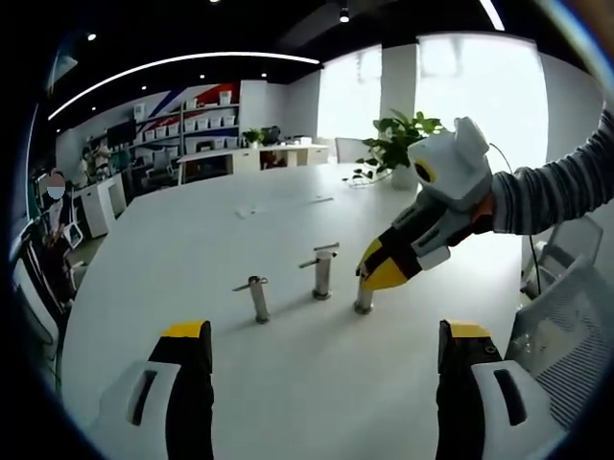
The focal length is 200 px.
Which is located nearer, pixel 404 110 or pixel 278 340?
pixel 278 340

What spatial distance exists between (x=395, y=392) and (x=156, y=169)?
17.403 feet

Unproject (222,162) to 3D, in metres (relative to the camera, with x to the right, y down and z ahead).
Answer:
(-2.328, -1.717, 4.233)

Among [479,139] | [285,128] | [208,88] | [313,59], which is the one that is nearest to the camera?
[479,139]

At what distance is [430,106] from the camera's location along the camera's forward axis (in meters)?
2.025

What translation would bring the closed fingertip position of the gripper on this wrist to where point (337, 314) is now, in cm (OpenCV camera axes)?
(1.8, 4.0, 12.0)

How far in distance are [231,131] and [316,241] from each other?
16.887 feet

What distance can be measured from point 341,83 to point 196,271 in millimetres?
4356

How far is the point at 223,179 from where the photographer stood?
0.869 meters

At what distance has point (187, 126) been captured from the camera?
3.558 meters

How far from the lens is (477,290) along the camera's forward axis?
10.26 inches

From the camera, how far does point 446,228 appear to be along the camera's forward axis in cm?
16.4

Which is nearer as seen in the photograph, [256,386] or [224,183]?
[256,386]

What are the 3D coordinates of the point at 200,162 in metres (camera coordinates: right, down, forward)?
(-2.824, -1.699, 3.979)

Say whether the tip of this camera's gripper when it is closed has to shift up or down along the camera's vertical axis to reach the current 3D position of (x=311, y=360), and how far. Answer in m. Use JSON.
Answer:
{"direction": "down", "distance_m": 0.070}

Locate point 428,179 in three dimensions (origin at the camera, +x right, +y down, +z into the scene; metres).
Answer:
(0.100, -0.051, 0.164)

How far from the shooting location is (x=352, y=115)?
10.853 ft

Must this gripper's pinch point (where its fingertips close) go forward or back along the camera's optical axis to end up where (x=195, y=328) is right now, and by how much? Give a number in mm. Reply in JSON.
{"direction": "back", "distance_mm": 35}

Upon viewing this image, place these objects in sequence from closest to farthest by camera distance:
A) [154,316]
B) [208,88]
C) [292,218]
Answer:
[154,316], [292,218], [208,88]

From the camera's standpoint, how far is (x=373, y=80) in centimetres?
266.0

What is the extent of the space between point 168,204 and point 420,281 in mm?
776

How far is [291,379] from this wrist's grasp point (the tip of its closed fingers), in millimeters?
95

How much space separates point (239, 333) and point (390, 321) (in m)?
0.181

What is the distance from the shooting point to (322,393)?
145 millimetres

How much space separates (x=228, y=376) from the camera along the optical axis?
0.149 m

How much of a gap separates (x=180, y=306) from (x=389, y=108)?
126.71 inches
